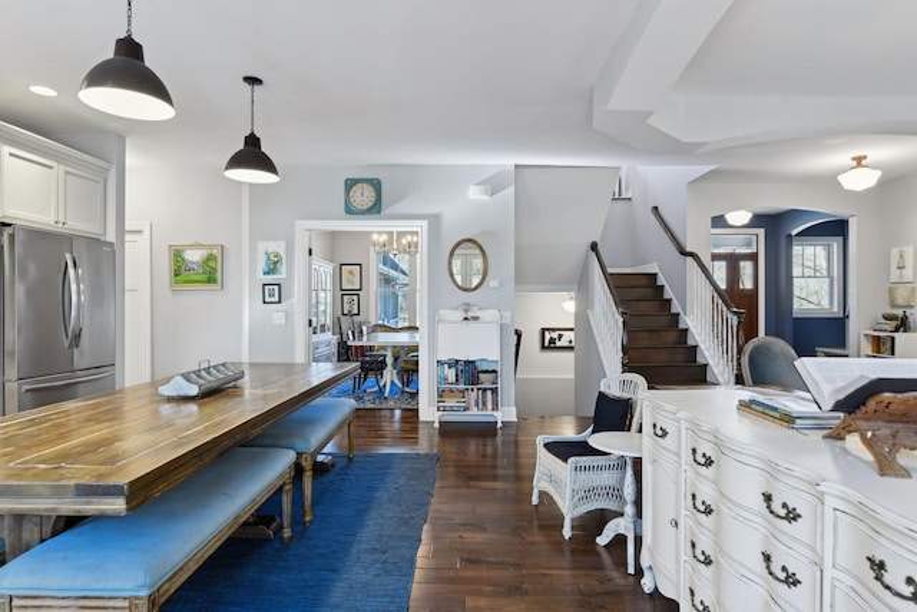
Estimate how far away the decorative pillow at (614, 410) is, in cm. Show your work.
Opposite edges: (600, 390), (600, 432)
Actual size ≈ 23.9 cm
Size in pixels = 432 − 390 = 42 px
Focal length ≈ 500 px
Distance from the camera = focal length × actual size ÷ size in pixels = 500 × 23.9 ÷ 42 = 284.5 cm
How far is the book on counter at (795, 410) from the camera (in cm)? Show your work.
Opposite edges: (749, 394), (835, 425)
Actual size ≈ 30.7 cm
Size in pixels = √((835 − 749)² + (425 − 394)²) = 91 px
Distance from the camera = focal length × actual size ÷ size in pixels = 500 × 30.7 ÷ 91 = 168.7 cm
